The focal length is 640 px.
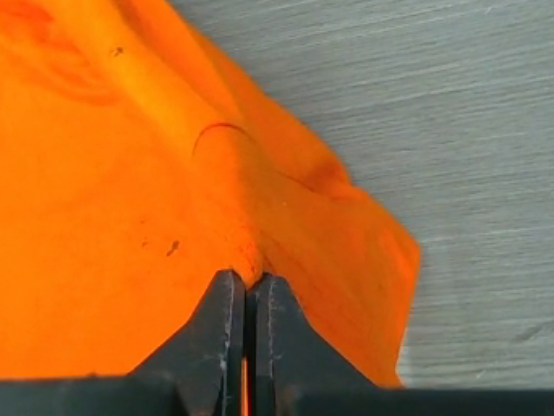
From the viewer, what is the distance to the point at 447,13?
0.370 metres

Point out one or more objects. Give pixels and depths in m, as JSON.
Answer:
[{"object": "orange t-shirt", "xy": [70, 185], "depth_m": 0.423}]

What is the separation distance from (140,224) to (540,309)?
238 millimetres

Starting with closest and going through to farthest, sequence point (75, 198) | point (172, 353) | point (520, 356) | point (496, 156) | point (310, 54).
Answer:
point (172, 353) < point (520, 356) < point (496, 156) < point (310, 54) < point (75, 198)

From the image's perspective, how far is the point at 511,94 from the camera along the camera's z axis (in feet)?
1.145

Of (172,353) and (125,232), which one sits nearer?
(172,353)

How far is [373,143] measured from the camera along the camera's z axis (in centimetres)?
36.8

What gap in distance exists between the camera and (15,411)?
34mm

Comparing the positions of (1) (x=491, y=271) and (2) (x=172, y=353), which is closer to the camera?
(2) (x=172, y=353)

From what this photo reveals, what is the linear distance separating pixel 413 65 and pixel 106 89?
0.200 meters

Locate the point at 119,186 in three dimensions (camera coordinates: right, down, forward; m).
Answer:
(-0.103, -0.014, 0.411)

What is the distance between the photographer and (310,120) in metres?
0.382

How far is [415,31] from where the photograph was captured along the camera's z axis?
373 millimetres

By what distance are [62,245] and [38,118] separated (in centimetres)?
9.3

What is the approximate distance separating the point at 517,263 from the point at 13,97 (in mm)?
350

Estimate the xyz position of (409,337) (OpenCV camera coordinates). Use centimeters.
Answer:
(7.0, 6.9, 34.0)

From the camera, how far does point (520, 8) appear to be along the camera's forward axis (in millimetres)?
357

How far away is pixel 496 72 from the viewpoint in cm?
35.4
